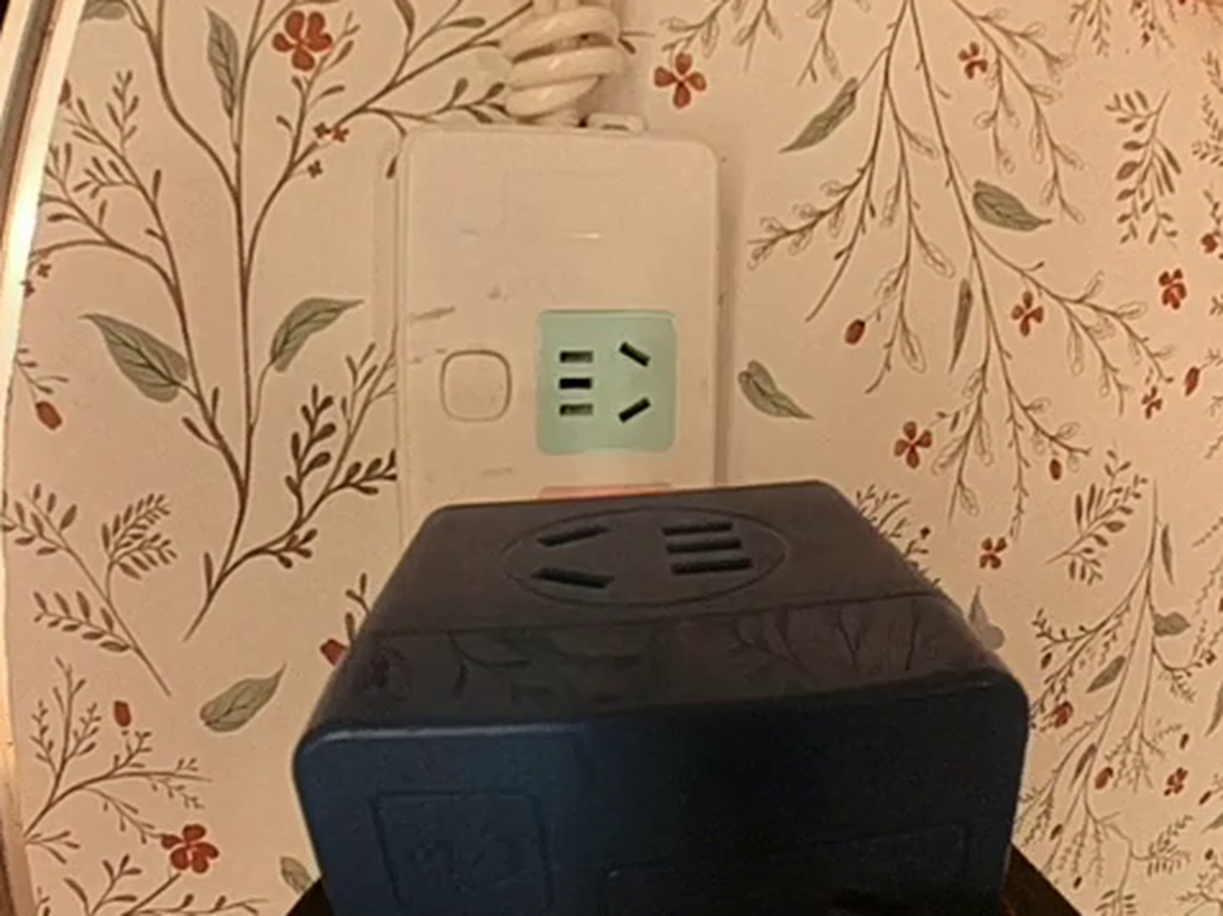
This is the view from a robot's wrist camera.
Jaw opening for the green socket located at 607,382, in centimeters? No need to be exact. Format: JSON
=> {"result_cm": 3}
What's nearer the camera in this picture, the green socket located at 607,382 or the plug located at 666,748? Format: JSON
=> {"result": "plug"}
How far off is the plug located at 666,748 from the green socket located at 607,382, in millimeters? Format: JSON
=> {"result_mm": 150}
